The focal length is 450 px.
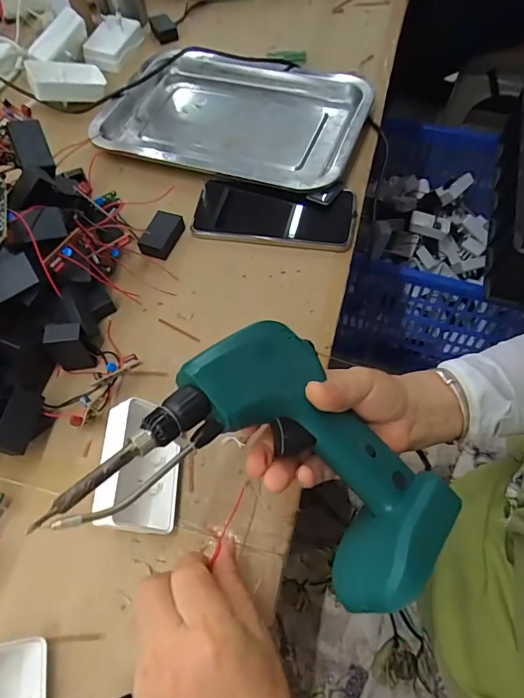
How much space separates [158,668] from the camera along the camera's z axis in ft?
0.748

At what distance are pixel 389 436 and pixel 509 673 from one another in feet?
0.677

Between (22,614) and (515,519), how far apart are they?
0.355 meters

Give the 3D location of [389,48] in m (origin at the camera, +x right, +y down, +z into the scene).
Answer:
(0.187, -0.442, 0.662)

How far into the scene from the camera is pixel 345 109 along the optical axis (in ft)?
1.884

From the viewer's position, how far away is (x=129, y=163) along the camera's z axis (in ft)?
1.702

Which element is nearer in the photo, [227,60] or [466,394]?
[466,394]

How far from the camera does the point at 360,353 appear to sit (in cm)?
122.7

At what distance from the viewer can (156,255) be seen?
1.505ft

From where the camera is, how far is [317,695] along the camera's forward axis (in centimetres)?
43.2

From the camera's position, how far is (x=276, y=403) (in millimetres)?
276

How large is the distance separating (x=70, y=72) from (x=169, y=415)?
21.89 inches

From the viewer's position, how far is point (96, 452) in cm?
36.9

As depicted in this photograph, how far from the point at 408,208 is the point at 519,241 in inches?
16.78

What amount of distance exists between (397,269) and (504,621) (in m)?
0.697

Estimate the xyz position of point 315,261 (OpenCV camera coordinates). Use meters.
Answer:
(0.054, -0.088, 0.454)

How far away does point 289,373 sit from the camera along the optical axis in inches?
11.30

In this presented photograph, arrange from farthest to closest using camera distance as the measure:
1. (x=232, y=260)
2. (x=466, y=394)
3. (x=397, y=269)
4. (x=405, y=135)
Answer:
(x=405, y=135) → (x=397, y=269) → (x=232, y=260) → (x=466, y=394)

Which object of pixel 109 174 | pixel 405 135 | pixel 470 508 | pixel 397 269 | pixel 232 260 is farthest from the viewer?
pixel 405 135

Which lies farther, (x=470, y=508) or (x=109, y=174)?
(x=109, y=174)

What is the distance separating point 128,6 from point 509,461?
0.768 m

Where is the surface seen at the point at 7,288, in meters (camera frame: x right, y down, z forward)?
(-0.209, -0.050, 0.369)

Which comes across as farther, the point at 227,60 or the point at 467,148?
the point at 467,148
